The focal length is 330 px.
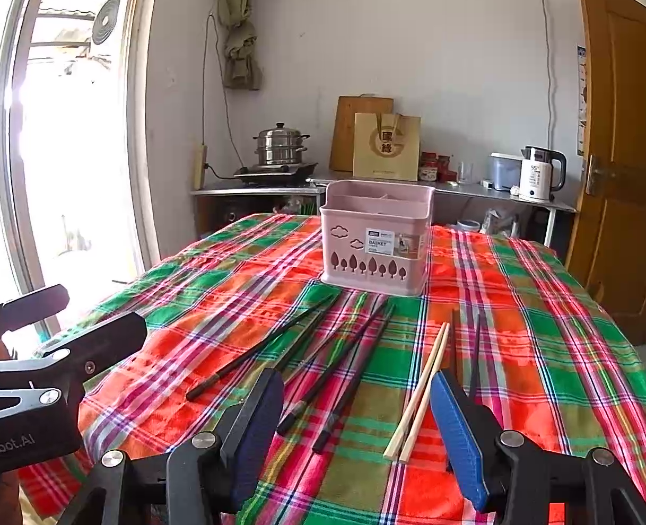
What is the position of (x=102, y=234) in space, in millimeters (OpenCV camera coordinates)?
(-1637, -249, 2016)

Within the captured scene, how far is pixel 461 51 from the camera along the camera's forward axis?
1388mm

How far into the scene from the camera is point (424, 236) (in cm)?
40.5

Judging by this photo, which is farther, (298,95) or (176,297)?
(298,95)

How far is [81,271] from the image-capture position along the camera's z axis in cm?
232.3

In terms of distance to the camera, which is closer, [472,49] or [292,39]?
[472,49]

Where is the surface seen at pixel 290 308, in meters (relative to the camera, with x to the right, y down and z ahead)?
(-0.041, 0.058, 0.408)

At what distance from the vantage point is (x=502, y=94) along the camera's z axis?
1397mm

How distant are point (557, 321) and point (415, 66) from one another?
165.2cm

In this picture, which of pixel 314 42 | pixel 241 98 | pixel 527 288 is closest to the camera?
pixel 527 288

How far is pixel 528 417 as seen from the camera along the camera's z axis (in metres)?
0.213

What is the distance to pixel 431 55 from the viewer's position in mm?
1452

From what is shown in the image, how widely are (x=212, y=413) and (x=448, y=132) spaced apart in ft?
5.730

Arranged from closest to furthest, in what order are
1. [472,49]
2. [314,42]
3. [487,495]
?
[487,495]
[472,49]
[314,42]

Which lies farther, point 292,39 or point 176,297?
point 292,39

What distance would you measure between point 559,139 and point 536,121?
172 mm

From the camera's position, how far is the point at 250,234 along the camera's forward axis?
719 millimetres

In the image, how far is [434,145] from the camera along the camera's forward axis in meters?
1.622

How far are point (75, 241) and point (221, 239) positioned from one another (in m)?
3.384

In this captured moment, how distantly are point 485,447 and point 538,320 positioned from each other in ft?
1.198

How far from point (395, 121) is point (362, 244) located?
118.8 centimetres

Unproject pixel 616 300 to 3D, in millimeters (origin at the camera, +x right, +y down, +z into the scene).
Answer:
(1508, 154, 1171)

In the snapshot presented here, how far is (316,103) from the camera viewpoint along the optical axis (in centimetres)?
174.3
